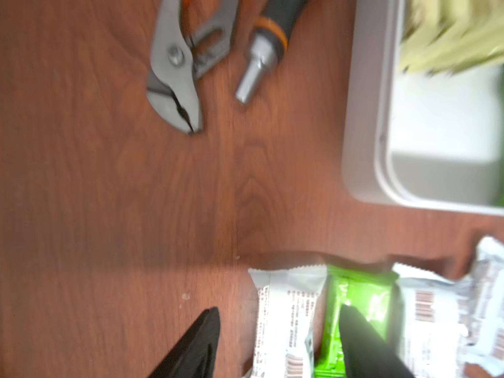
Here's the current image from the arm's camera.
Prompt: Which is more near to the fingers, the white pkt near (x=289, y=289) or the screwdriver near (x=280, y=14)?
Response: white pkt

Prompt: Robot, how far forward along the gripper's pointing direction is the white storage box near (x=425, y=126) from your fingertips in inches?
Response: 3.9

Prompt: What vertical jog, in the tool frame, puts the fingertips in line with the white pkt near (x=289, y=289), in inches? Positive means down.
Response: 1.2

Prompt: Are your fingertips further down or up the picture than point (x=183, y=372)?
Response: up

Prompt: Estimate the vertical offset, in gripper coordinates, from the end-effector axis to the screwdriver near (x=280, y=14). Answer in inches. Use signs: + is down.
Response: -4.7

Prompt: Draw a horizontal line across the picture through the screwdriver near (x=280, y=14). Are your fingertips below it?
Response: yes

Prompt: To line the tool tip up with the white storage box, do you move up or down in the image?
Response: up

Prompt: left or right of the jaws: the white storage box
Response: right

